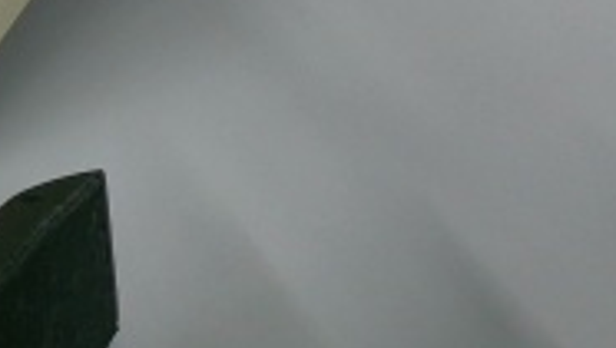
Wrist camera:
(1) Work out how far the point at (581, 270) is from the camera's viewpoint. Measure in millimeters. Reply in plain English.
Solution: The depth of the point at (581, 270) is 134 mm.
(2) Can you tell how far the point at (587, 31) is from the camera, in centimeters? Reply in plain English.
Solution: The range from the camera to the point at (587, 31) is 16.0 cm.
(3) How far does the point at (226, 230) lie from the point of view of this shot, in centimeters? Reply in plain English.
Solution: Seen from the camera, the point at (226, 230) lies at a depth of 12.6 cm.
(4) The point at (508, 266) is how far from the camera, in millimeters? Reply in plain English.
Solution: The point at (508, 266) has a depth from the camera of 132 mm.
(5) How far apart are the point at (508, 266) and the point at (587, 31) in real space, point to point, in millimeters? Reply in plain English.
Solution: The point at (587, 31) lies at a distance from the point at (508, 266) of about 62 mm.
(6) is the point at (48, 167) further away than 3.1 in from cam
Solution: Yes.
